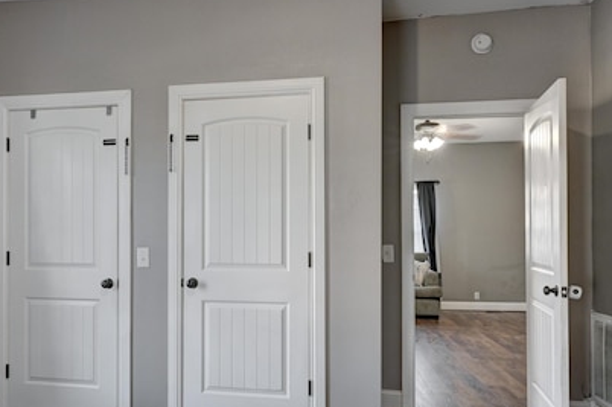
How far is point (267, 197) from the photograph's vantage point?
296 centimetres

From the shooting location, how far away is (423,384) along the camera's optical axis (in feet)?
13.6

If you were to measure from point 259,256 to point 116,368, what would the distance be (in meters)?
1.17

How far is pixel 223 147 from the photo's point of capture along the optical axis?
2993 mm

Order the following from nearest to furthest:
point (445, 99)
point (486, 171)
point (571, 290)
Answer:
point (571, 290) → point (445, 99) → point (486, 171)

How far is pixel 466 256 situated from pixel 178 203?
6536mm

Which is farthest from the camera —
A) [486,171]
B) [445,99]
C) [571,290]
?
[486,171]

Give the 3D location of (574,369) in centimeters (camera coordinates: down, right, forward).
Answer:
(114, 181, 351)

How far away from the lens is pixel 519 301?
830cm

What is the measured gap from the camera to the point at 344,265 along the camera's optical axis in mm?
2903

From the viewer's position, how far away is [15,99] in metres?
3.08

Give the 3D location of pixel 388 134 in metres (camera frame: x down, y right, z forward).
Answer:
(-0.50, 0.59, 3.73)

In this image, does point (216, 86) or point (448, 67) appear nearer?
point (216, 86)

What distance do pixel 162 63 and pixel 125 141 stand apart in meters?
0.54

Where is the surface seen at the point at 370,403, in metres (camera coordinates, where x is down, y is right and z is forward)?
(1.16, 0.36, 2.83)

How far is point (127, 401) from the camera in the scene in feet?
9.56

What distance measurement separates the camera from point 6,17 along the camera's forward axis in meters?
3.15

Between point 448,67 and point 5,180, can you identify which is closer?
point 5,180

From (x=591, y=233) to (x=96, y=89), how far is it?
3.42 metres

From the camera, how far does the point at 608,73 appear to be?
3.40m

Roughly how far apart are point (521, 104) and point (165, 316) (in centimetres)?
283

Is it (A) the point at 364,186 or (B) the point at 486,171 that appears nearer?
(A) the point at 364,186

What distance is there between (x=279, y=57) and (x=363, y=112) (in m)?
0.61
